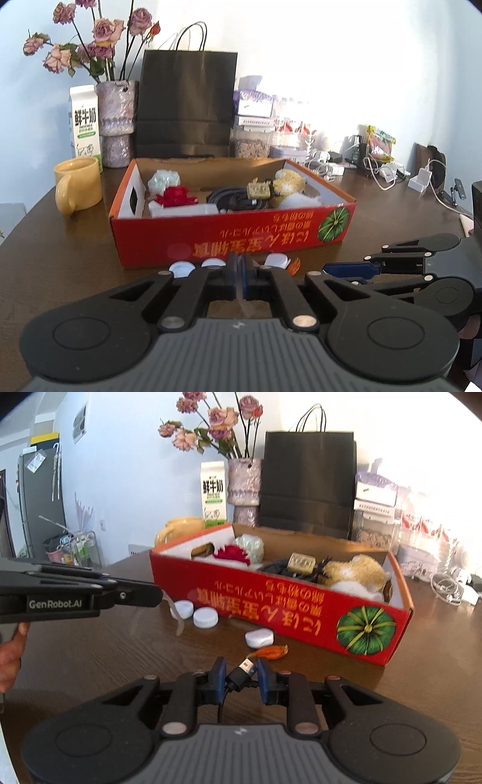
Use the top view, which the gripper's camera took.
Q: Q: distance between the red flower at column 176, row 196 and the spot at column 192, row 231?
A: It's about 9.4 centimeters.
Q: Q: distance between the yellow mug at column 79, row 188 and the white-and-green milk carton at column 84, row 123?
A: It's about 22.7 centimeters.
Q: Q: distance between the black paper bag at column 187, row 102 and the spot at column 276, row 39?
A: It's about 38.6 centimeters.
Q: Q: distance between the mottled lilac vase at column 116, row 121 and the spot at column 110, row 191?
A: It's about 20.6 centimeters.
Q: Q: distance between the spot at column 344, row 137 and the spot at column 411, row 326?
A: It's about 92.0 centimeters.
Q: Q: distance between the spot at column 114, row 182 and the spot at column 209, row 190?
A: It's about 22.8 centimeters.
